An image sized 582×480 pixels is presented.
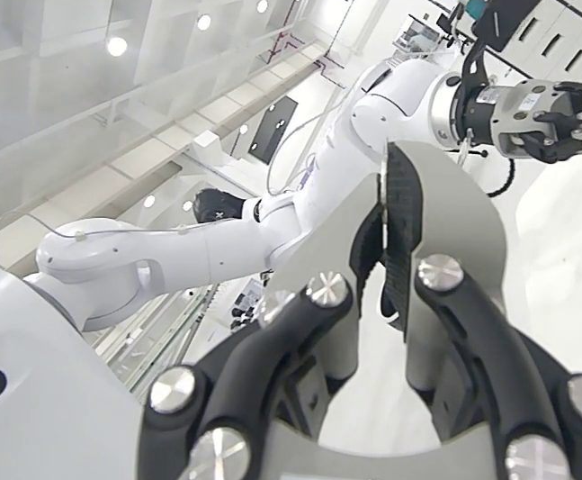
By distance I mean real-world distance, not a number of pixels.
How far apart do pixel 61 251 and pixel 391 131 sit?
0.412m

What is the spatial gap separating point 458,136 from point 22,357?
0.443 metres

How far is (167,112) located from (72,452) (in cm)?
562.2

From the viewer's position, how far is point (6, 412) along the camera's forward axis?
0.390 metres

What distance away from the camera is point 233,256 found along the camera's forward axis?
606 mm

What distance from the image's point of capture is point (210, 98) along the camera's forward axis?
6101 mm

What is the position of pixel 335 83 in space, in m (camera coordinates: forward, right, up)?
(5.822, 0.678, 2.223)

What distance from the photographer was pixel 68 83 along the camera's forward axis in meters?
4.126

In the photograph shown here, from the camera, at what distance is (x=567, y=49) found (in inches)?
63.48

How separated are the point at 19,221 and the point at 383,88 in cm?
497.5

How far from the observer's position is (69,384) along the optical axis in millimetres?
429

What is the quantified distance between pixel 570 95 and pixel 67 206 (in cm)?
518.2

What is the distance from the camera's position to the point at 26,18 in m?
3.408

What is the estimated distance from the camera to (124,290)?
1.923 ft

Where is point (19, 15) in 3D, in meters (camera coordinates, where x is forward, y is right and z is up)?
(3.311, -2.103, 1.714)

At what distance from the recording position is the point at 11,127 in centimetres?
392.0

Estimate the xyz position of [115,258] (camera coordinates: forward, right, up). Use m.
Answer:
(0.562, -0.207, -0.021)
